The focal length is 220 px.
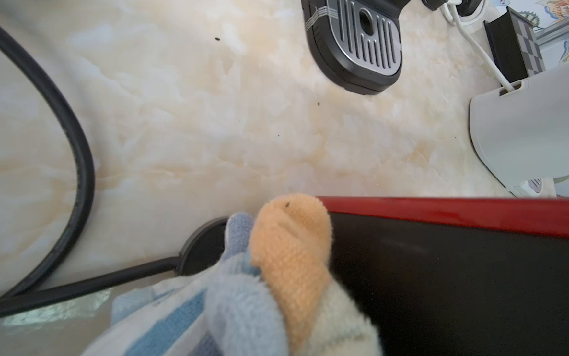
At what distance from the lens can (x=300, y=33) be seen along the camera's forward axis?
7.95 inches

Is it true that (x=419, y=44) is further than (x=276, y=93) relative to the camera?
Yes

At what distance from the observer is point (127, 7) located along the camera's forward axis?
13.7 centimetres

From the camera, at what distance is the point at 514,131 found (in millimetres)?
300

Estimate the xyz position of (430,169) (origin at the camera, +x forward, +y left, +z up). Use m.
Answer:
(0.271, -0.183, 0.010)

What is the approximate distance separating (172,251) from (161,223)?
0.056 feet

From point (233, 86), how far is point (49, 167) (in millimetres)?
113

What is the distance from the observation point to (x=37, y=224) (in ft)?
0.351

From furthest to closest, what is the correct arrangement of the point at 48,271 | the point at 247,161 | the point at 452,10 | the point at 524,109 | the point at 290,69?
the point at 452,10
the point at 524,109
the point at 290,69
the point at 247,161
the point at 48,271

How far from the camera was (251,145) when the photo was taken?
6.43 inches

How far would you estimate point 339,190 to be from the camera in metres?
0.197

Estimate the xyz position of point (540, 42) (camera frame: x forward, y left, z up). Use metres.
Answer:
(0.609, -0.736, 0.364)

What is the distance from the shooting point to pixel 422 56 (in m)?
0.306

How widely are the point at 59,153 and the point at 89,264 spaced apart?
0.185 feet

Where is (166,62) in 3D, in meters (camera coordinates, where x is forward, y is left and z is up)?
(0.144, 0.078, 0.072)

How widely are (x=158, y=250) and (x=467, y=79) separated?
1.635ft

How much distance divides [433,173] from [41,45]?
36.0cm

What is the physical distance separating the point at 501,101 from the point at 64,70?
48.4 cm

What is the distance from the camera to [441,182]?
0.278m

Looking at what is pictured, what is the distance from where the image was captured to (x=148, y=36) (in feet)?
0.460

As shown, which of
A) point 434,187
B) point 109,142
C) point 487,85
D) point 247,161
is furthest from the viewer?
point 487,85

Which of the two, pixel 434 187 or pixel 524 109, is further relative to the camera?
pixel 524 109

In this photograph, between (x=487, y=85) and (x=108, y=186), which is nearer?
(x=108, y=186)
